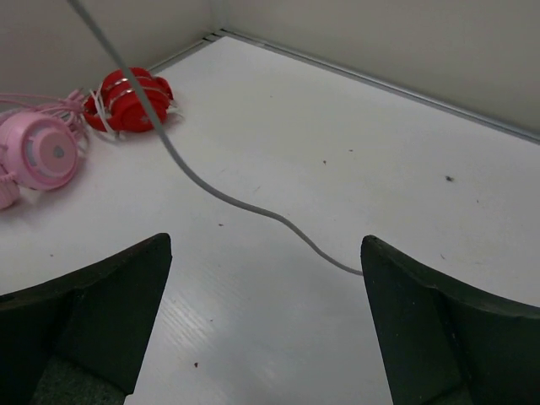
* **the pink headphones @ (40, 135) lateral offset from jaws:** Left 301 millimeters.
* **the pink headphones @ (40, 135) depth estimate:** 420 millimeters.
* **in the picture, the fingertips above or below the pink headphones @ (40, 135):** Below.
